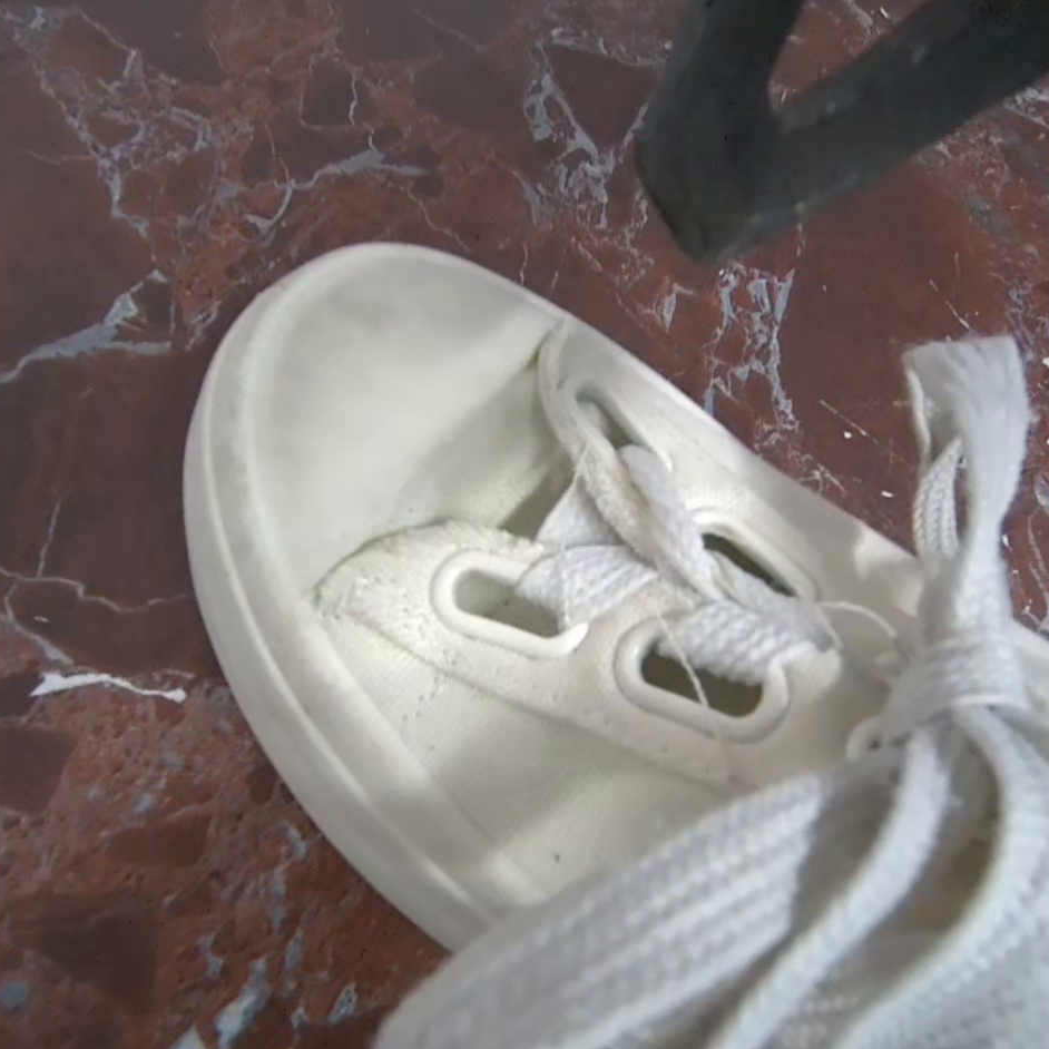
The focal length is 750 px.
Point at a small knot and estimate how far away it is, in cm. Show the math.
Location: (968, 673)
Edges: (889, 697), (1020, 662)
Size in the image = √((1020 − 889)² + (697 − 662)²) = 136 px
True size ≈ 1.5 cm
Distance from the camera = focal length × true size ÷ size in the image = 750 × 1.5 ÷ 136 = 8.3 cm
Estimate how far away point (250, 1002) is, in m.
0.130
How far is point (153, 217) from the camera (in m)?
0.190
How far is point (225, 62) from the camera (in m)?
0.216
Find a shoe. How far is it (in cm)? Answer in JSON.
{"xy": [826, 876], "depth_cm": 6.9}
